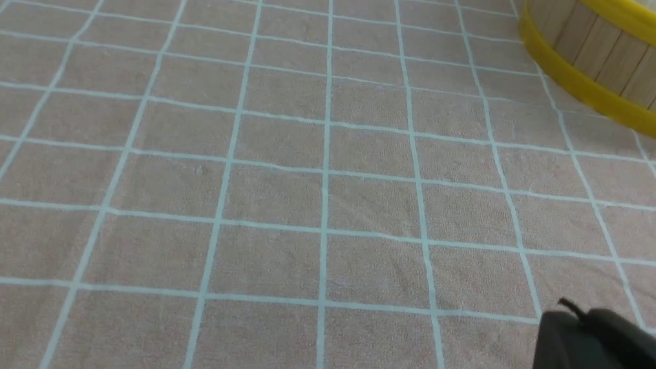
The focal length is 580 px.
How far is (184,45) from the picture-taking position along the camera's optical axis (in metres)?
0.354

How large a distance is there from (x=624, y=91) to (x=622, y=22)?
0.042 meters

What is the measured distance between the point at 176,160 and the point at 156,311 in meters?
0.086

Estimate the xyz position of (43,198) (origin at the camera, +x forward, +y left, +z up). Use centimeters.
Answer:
(25.1, 11.9, -0.6)

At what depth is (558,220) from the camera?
0.298m

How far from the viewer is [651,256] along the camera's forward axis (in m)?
0.289

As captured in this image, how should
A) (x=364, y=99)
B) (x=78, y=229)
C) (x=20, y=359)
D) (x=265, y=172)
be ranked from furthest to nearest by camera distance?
(x=364, y=99), (x=265, y=172), (x=78, y=229), (x=20, y=359)

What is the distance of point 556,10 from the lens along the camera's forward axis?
1.265ft

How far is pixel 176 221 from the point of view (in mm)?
254

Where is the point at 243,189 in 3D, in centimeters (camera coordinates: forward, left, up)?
(27.5, 4.0, -0.2)

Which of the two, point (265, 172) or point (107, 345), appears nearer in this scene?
point (107, 345)

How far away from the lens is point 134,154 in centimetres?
28.0

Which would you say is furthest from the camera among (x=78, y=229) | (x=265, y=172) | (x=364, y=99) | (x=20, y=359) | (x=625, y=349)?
(x=364, y=99)

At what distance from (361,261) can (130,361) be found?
10.1 cm

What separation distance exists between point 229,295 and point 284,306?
0.022 meters

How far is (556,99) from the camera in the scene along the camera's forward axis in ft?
1.255

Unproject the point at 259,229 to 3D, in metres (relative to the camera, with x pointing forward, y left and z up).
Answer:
(0.259, 0.030, -0.020)

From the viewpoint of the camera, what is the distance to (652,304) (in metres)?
0.265

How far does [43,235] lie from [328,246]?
0.115 metres

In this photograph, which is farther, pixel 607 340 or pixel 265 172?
pixel 265 172

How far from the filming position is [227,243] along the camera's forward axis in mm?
250

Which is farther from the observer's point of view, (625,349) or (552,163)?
(552,163)

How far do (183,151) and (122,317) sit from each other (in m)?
0.096
